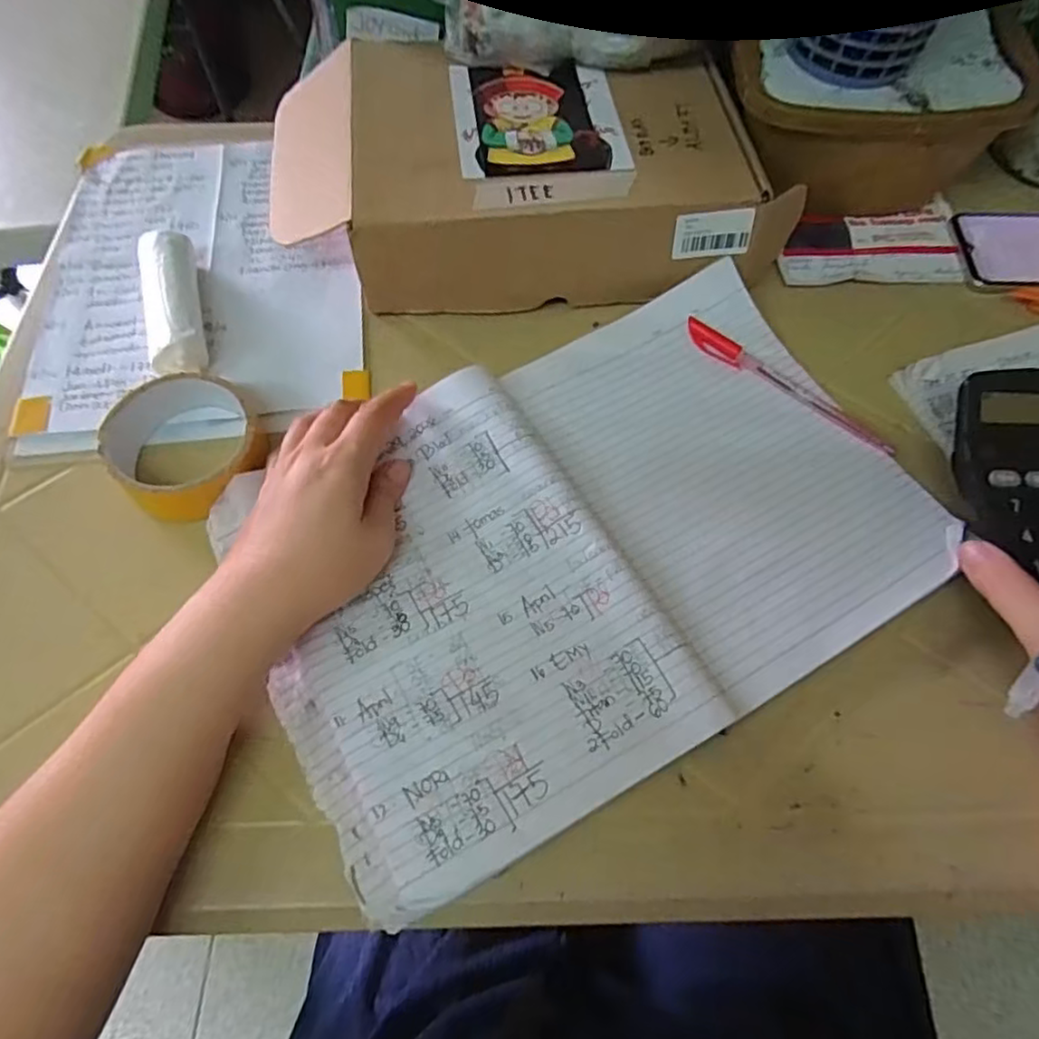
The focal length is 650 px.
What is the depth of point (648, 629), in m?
0.359
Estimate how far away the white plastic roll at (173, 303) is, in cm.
43.4
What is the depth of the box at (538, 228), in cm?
46.1
